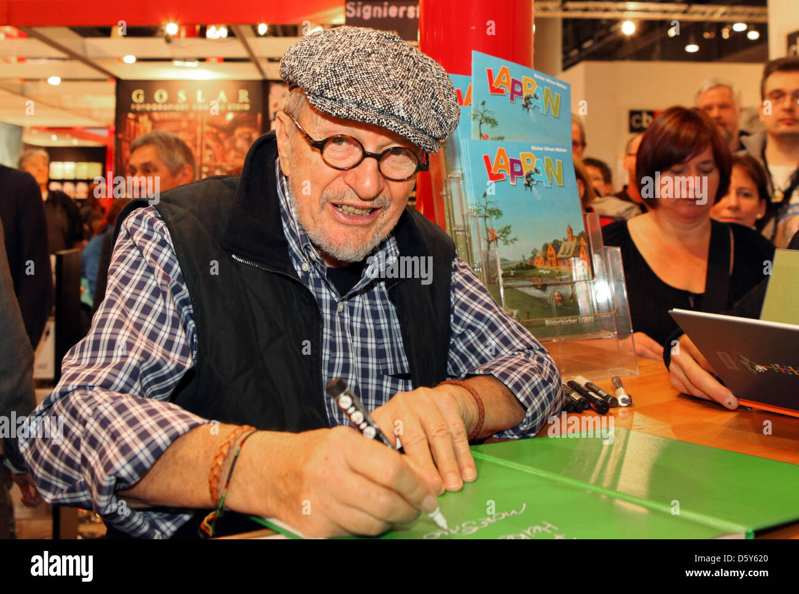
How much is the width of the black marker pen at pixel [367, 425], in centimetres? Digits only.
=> 1.4
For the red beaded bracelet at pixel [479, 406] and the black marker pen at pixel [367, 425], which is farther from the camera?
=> red beaded bracelet
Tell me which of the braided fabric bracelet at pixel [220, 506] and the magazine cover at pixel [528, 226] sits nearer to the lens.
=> braided fabric bracelet
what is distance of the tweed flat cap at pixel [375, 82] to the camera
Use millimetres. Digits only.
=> 993
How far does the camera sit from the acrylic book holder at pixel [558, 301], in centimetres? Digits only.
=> 131.7
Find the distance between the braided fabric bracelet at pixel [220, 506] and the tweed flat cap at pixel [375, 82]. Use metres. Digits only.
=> 0.425
